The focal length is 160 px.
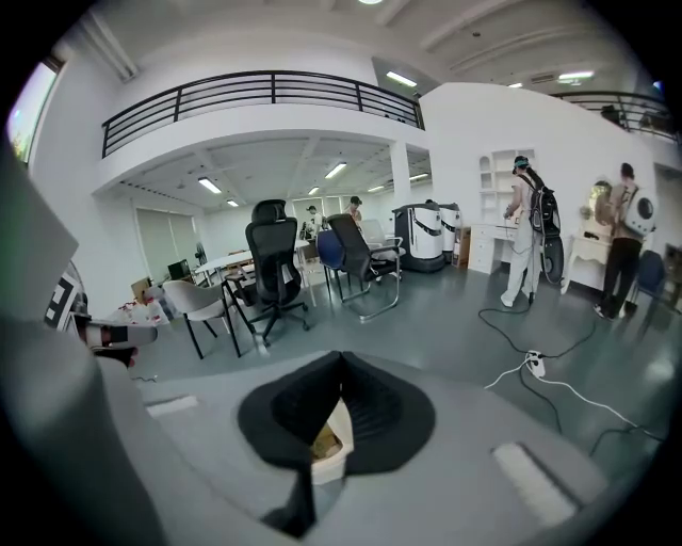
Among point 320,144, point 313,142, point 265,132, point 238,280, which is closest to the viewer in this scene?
point 238,280

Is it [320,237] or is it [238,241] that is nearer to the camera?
[320,237]

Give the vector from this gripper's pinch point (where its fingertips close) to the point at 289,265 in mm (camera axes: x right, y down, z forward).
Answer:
(-449, -105, 1262)

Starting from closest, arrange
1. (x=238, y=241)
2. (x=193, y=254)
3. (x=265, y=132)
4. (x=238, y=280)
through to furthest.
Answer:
(x=238, y=280) → (x=265, y=132) → (x=193, y=254) → (x=238, y=241)

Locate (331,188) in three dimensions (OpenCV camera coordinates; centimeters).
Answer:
(-34.8, -304.2, 552.3)

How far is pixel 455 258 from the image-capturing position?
2.472m

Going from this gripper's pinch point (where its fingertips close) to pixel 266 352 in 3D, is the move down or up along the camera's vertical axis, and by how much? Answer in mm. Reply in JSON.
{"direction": "down", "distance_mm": 638}

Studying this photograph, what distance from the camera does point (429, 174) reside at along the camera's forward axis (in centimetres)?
481.6

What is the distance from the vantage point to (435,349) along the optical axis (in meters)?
1.024

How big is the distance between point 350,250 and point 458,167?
2888 millimetres

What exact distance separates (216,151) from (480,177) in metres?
4.716

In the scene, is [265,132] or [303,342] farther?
[265,132]

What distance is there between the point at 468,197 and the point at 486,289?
1.827 meters

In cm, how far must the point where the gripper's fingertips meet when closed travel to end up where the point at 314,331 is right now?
145.8

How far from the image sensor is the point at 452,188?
2.638m

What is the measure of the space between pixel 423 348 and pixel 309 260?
4.969m

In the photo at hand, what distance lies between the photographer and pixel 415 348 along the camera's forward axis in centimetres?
107.7

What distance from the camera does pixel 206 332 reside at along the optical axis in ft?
4.964

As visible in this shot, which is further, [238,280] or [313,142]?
[313,142]

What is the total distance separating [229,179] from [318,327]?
15.243 ft

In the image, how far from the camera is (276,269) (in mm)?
1272

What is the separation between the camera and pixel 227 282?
3.891 ft

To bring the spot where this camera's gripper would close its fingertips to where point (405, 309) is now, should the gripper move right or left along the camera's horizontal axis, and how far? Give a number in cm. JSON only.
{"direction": "right", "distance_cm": 67.3}

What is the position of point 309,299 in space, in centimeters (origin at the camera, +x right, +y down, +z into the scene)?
(-42.8, 37.9, 212.0)

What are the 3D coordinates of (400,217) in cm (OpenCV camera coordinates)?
(97.3, -89.5, 250.5)

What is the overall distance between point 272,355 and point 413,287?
1.814 m

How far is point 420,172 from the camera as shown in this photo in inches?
193.94
